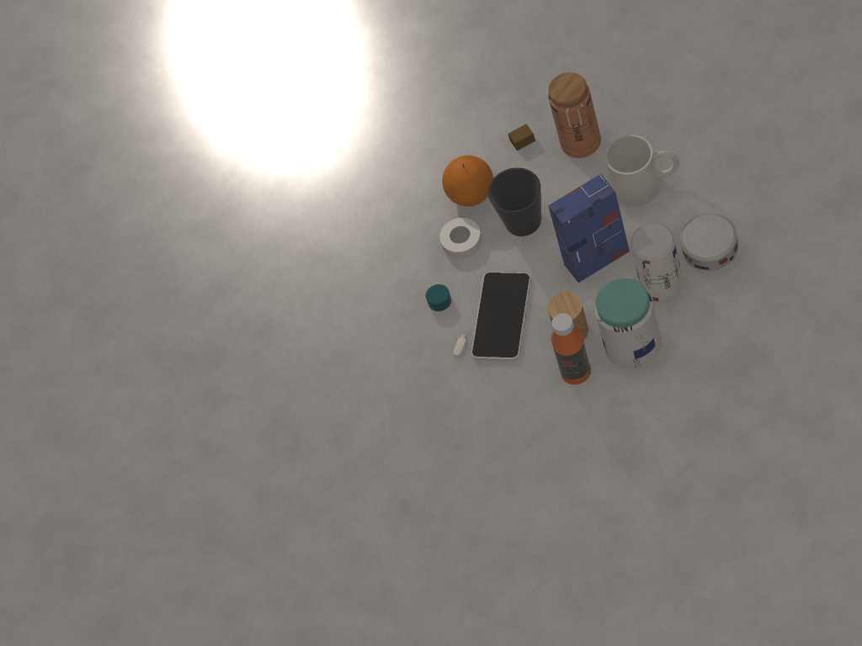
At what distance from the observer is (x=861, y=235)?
15.056 ft

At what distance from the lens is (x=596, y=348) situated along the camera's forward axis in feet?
14.992

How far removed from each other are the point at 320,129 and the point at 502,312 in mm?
480

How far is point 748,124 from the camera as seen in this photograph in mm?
4732

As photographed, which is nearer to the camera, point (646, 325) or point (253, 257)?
point (646, 325)

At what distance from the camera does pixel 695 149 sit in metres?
4.726

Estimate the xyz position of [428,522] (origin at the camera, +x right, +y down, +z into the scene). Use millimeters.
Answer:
(-3, 291, 4466)

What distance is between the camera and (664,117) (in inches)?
187.73

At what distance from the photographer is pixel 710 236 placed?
4595 mm

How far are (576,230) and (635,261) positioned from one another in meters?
0.099

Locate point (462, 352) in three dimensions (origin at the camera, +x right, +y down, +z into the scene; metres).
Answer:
(0.047, 0.044, 4.607)

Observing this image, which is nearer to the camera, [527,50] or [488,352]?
[488,352]

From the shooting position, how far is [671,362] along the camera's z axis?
4533mm

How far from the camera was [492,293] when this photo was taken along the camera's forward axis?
15.238 ft

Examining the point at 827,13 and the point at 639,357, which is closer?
the point at 639,357

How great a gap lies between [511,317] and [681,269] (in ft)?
0.871

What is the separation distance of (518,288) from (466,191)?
0.574 ft
